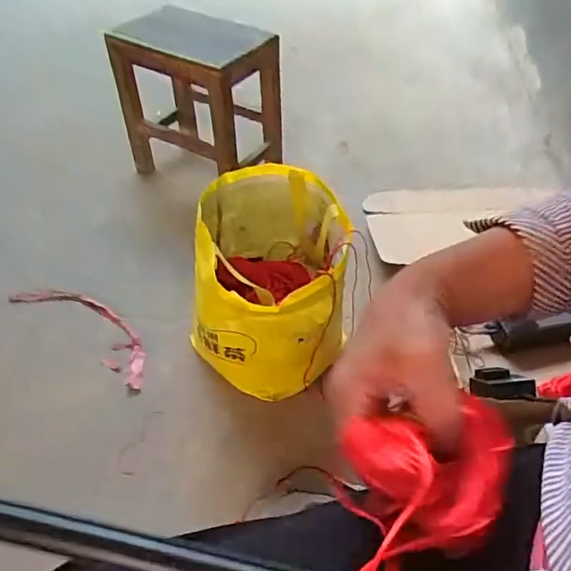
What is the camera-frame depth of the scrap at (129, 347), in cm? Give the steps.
Opposite edges: (13, 294), (140, 392)
Actual span across the view ≈ 27.7 cm
Span in the image = sqrt((140 - 13)^2 + (392 - 294)^2) = 160 px
Focal length ≈ 540 px
Distance = focal length * actual span / span in the image = 540 * 27.7 / 160 = 93.5 cm
